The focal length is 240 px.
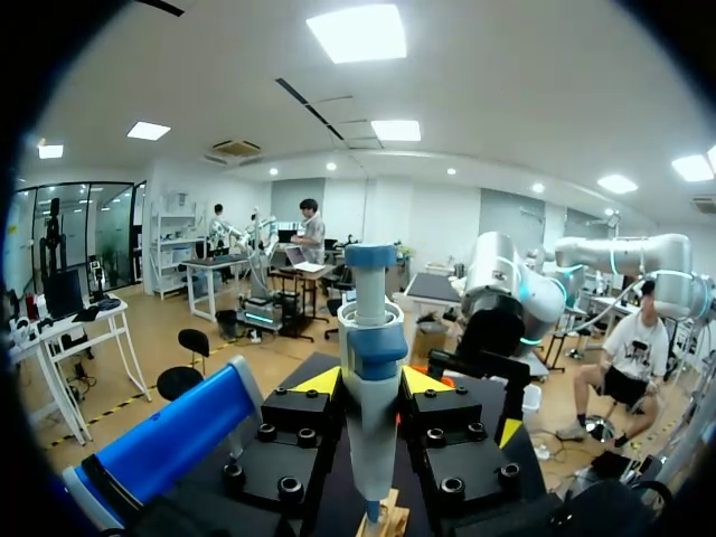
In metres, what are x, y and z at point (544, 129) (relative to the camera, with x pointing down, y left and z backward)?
(-1.677, -1.955, -1.698)

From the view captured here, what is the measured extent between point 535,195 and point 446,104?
3.691m

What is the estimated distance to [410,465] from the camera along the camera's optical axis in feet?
1.199

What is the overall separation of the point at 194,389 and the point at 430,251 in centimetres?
522.5

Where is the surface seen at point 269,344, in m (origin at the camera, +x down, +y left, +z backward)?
(0.685, 1.055, -2.293)

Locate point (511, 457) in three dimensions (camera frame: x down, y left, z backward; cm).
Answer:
(40.3, -32.3, -34.9)

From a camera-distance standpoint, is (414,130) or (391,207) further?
(391,207)

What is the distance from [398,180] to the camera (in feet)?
16.082

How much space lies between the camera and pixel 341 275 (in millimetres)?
3477

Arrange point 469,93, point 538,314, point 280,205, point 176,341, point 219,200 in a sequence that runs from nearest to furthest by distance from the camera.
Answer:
1. point 538,314
2. point 469,93
3. point 176,341
4. point 219,200
5. point 280,205

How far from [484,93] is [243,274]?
5.484 m

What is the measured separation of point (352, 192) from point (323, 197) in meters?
0.742

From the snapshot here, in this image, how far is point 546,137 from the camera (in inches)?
72.31

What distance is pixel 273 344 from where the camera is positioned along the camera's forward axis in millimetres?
2320

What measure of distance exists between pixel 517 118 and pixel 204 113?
3541mm

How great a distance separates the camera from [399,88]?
1.713 m

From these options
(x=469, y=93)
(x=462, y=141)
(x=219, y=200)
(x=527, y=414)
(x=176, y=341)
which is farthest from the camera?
(x=219, y=200)

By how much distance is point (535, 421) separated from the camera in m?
1.251

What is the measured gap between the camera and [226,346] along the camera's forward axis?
82.10 inches

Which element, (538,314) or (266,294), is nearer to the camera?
(538,314)

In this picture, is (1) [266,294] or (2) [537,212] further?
(2) [537,212]

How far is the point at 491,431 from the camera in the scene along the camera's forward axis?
1.461 ft

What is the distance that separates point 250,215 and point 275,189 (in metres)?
1.001
